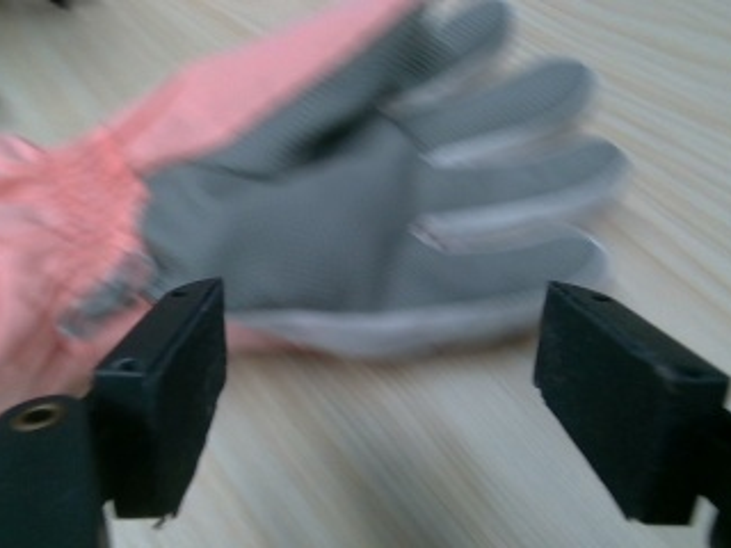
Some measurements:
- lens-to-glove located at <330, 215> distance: 12.8cm.
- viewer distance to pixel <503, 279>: 13.5cm.
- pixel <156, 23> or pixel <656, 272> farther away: Pixel <156, 23>.
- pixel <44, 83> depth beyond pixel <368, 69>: 6.7cm.
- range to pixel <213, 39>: 22.5cm.
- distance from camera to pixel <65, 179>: 13.2cm.
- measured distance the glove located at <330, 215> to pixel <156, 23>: 17.3cm.
